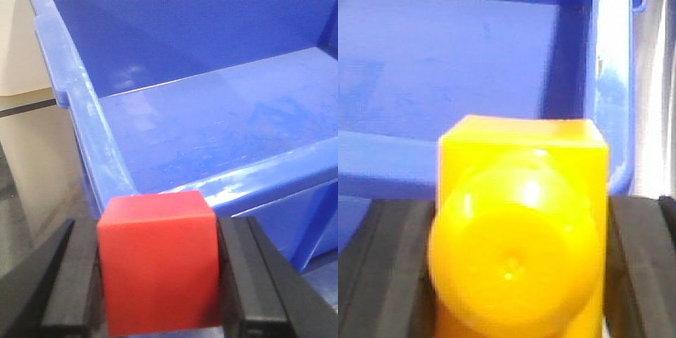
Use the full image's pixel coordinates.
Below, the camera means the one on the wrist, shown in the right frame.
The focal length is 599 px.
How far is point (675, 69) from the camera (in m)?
0.487
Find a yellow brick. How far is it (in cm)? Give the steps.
Pixel: (519, 261)
Opposite edges: (427, 252), (605, 259)
Apparent size = √((605 − 427)² + (259 − 252)²) = 178 px
True size ≈ 2.7 cm
Distance = focal length × true size ÷ apparent size = 599 × 2.7 ÷ 178 = 9.1 cm
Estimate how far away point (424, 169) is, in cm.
19.0
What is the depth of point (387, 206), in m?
0.119
